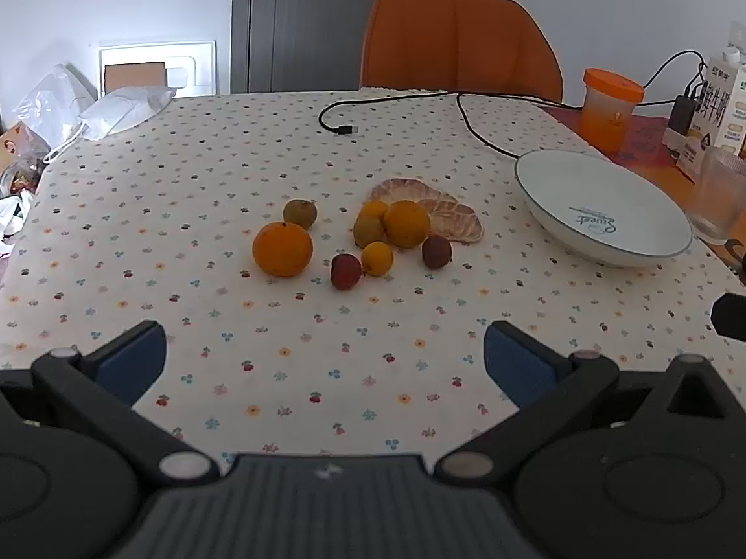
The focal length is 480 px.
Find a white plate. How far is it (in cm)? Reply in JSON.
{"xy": [605, 212], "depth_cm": 46.5}
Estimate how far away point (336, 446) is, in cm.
23.6
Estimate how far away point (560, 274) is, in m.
0.379
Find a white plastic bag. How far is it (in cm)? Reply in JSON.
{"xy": [54, 106], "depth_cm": 147.2}
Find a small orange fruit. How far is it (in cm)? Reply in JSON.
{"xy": [280, 247], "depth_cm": 34.1}
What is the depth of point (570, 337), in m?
0.314
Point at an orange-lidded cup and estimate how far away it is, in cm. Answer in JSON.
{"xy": [612, 94], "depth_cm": 60.3}
